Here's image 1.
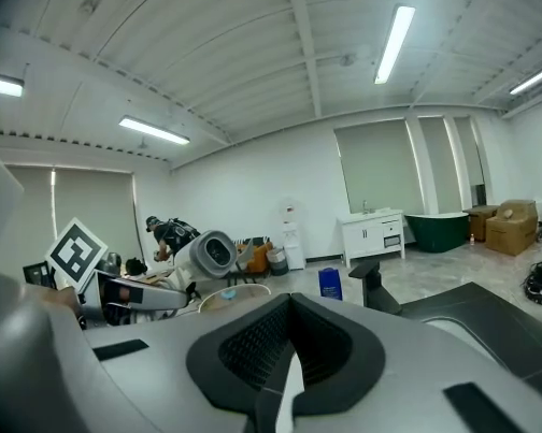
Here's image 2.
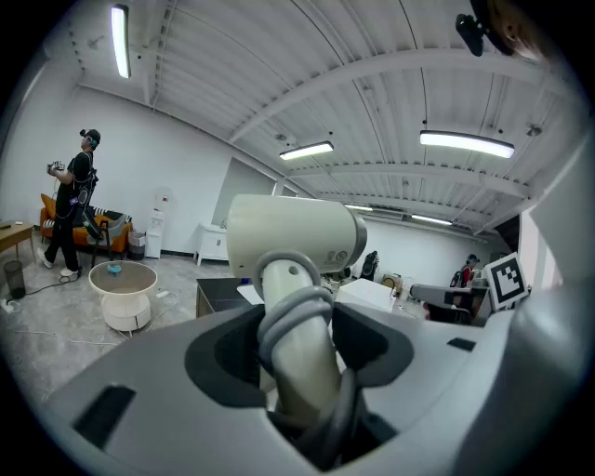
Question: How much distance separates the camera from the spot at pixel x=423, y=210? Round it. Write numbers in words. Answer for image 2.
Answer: two hundred ninety centimetres

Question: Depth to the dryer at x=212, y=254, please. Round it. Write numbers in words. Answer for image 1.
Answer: twenty-five centimetres

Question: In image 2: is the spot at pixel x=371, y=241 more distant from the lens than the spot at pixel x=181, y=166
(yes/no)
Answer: yes

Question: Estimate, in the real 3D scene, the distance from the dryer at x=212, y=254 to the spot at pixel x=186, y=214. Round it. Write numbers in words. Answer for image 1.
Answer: three hundred ninety-seven centimetres

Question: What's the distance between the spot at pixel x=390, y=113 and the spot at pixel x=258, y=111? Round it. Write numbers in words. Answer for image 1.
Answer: two hundred forty-nine centimetres

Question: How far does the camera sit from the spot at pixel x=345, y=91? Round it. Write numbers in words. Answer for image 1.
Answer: two hundred two centimetres

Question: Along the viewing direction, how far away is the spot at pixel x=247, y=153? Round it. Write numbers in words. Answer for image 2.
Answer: two hundred eighty-three centimetres

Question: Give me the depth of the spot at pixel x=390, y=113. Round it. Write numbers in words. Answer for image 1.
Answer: two hundred twenty-seven centimetres

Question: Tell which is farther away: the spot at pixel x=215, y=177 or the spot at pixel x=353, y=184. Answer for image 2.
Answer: the spot at pixel x=353, y=184

